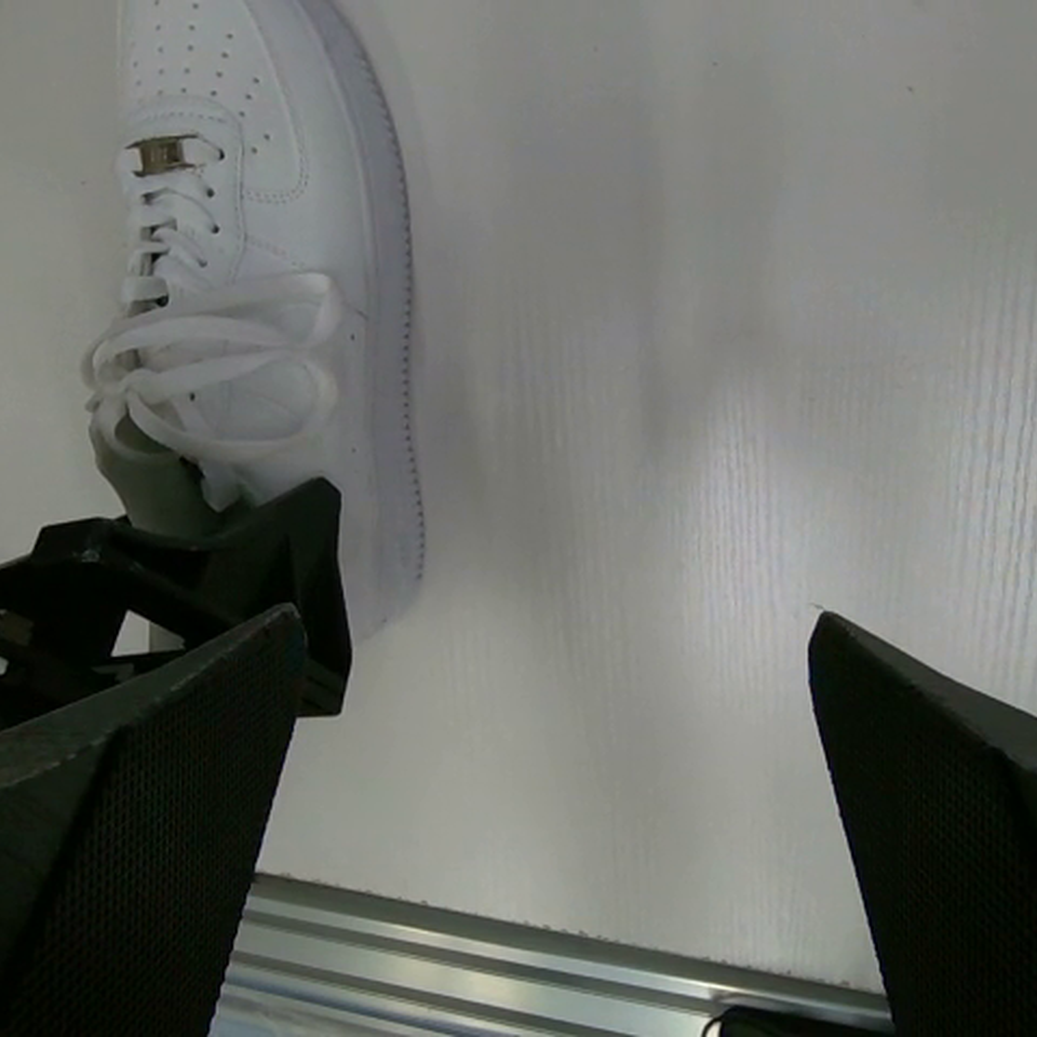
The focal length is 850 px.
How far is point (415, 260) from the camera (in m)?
0.348
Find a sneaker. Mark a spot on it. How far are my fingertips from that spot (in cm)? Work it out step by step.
Where the fingertips would meet: pixel (553, 619), depth ~ 14.9 cm
Sneaker: pixel (247, 376), depth ~ 28.4 cm
Forward = object depth - fingertip depth = 28.4 - 14.9 = 13.5 cm
Right of the fingertips ~ -10.6 cm
Down from the fingertips ~ -6.5 cm
Straight-line distance = sqrt(forward**2 + right**2 + down**2) = sqrt(13.5**2 + (-10.6)**2 + (-6.5)**2) = 18.4 cm
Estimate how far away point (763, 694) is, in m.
0.347
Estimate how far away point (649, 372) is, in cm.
32.9
